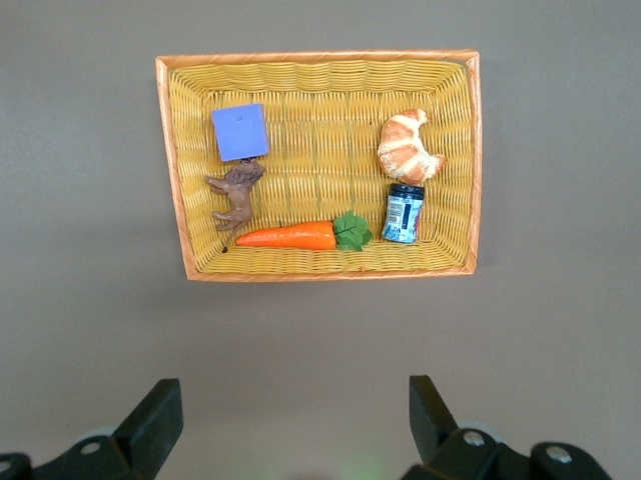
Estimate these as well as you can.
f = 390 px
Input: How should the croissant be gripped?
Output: Gently, to avoid squashing it
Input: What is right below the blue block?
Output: The brown lion figure
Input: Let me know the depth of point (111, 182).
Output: 55.3 cm from the camera.
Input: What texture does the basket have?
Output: It has a woven, wicker-like texture.
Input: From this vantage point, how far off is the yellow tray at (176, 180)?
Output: Around 48.7 cm.
